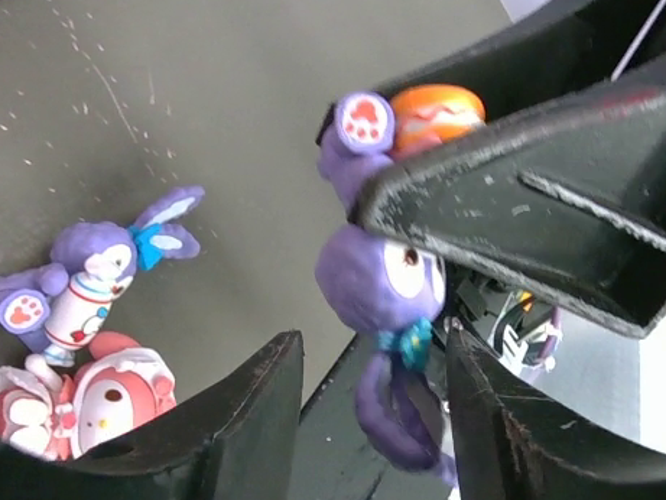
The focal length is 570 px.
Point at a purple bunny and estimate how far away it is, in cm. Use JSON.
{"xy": [54, 305], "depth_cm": 19.6}
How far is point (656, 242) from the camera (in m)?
0.131
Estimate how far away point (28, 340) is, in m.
0.209
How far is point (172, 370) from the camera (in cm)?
25.5
